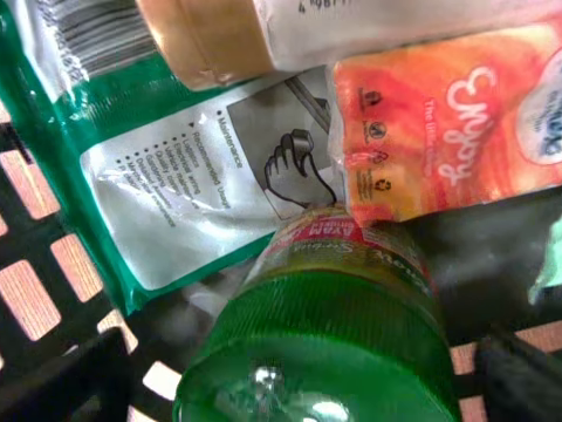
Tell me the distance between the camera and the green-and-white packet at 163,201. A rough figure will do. About 148 mm
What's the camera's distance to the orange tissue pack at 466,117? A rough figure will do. About 98 mm
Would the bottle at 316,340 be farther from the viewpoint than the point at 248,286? No
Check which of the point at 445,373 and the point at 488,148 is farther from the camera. The point at 488,148
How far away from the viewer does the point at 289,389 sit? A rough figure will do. About 76 mm
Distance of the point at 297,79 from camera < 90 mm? No
